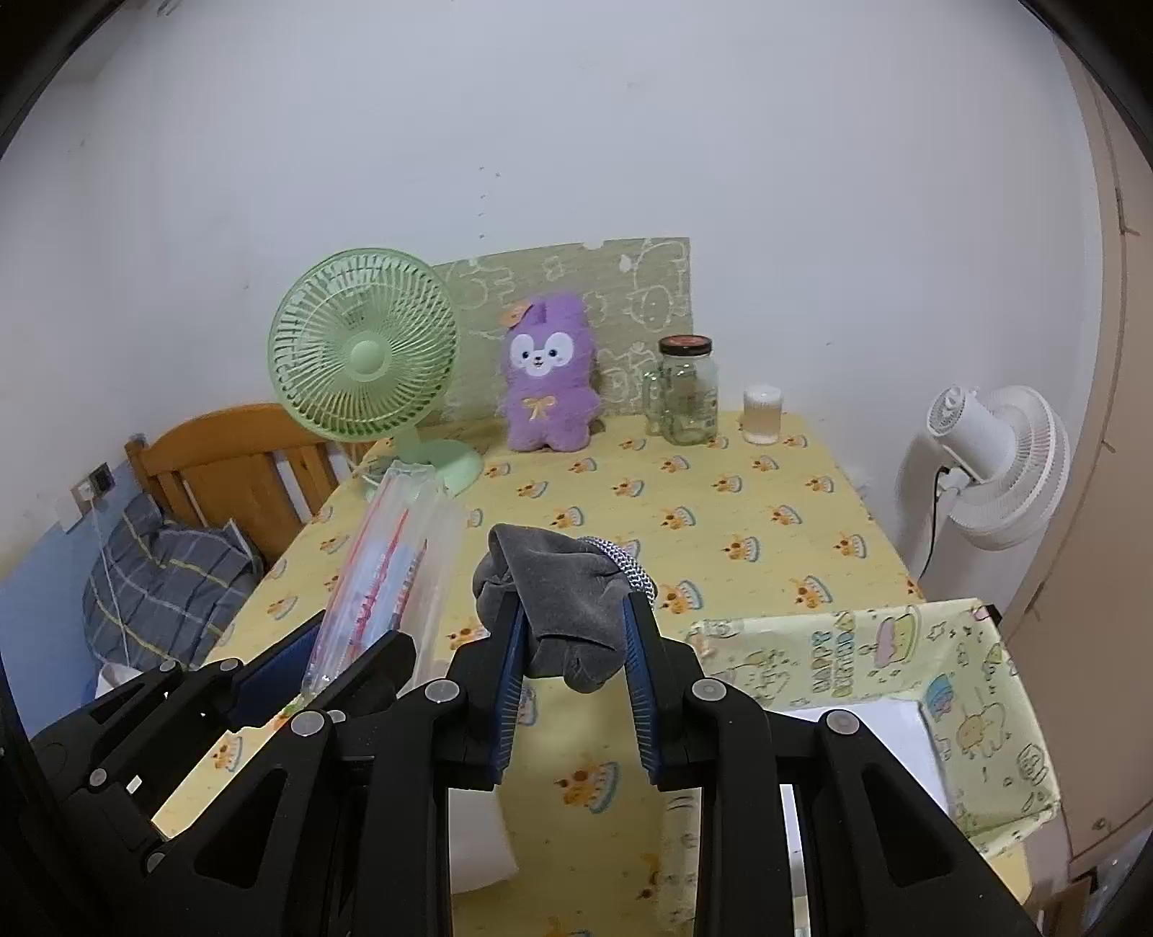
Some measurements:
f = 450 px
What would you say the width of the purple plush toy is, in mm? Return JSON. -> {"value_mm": 121}
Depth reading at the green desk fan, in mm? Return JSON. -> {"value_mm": 388}
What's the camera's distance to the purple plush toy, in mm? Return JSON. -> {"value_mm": 590}
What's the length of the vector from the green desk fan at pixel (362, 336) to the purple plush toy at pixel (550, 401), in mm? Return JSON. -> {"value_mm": 272}
